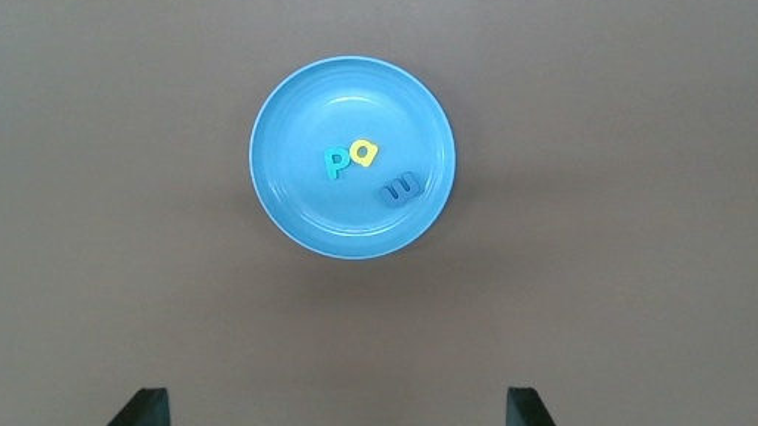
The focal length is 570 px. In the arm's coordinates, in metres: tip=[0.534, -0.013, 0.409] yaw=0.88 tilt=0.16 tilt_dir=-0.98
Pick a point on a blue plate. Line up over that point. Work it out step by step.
Blue plate: at (353, 156)
Spot straight below the gripper: (384, 146)
Offset right in the picture ≈ -0.031 m
Offset up in the picture ≈ -0.008 m
Picture right, in the arm's axes = (cos(yaw), sin(yaw)) = (cos(0.88), sin(0.88)) = (0.637, 0.771)
Picture up, in the arm's axes = (-sin(yaw), cos(yaw)) = (-0.771, 0.637)
Move = offset right × picture right + offset up × picture up = -0.031 × (0.637, 0.771) + (-0.008) × (-0.771, 0.637) = (-0.014, -0.029) m
Goal = tip + move = (0.534, -0.013) + (-0.014, -0.029) = (0.520, -0.042) m
Length of the move = √((-0.014)² + (-0.029)²) = 0.032 m
Lined up already (within 0.02 m)? 0.032 ≥ 0.02, so no
